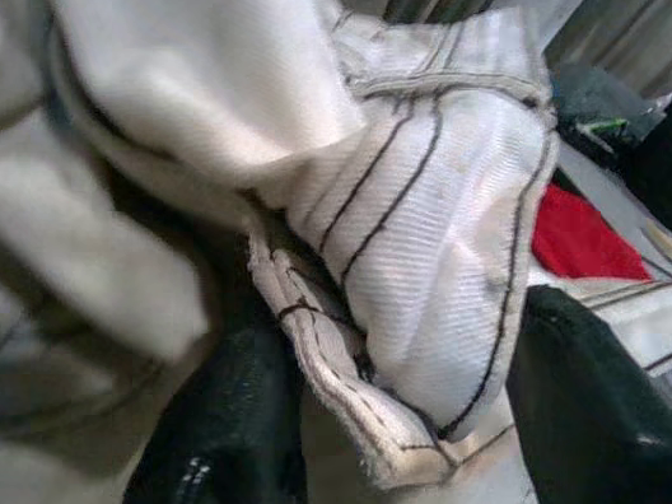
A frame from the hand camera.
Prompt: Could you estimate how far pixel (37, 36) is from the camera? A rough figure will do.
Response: 8 cm

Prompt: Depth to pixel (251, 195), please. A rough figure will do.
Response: 8 cm

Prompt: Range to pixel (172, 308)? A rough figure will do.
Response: 9 cm

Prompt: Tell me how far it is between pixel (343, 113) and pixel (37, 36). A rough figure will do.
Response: 5 cm

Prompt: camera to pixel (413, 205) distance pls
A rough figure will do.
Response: 8 cm

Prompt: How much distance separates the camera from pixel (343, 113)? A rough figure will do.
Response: 8 cm

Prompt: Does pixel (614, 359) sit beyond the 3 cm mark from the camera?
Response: yes

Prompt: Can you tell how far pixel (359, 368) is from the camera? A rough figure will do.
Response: 8 cm

